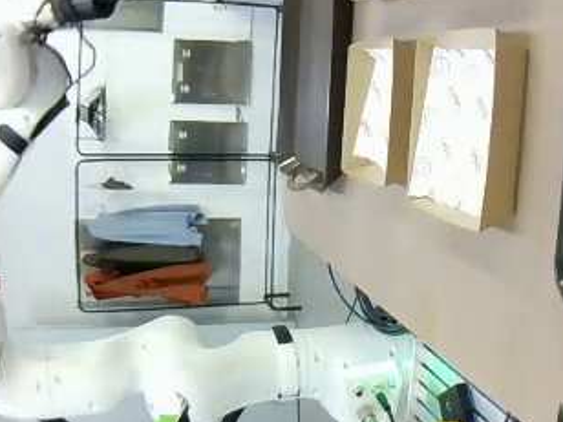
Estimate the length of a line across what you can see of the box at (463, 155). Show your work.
Real size ≈ 14.9 cm
Edges: (458, 226), (474, 29)
Size in the image = √((474 − 458)² + (226 − 29)²) = 198 px
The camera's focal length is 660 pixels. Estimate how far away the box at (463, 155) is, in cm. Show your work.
Distance = focal length × real size ÷ size in the image = 660 × 14.9 ÷ 198 = 49.7 cm
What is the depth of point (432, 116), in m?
0.539
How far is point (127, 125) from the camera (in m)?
3.894
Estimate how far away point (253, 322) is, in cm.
432.5
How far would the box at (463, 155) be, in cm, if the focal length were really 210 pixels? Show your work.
Distance = focal length × real size ÷ size in the image = 210 × 14.9 ÷ 198 = 15.8 cm
